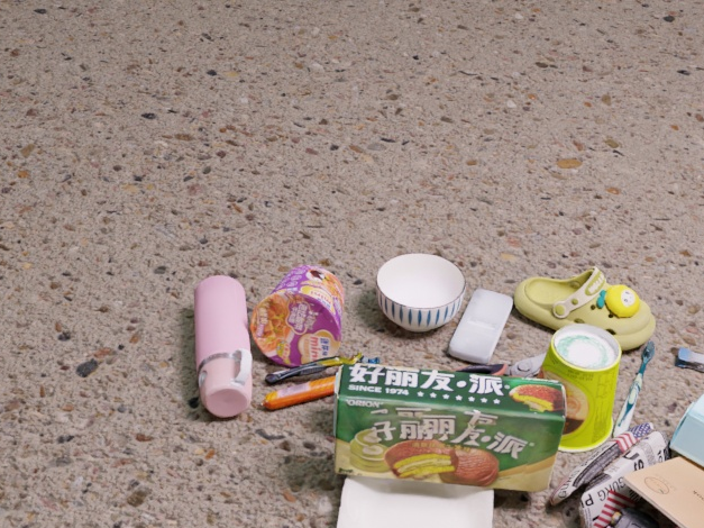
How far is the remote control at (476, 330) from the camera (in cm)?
134.8
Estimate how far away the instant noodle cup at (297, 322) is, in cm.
128.3
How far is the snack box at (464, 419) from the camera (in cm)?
110.1
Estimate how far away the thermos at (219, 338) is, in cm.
124.6
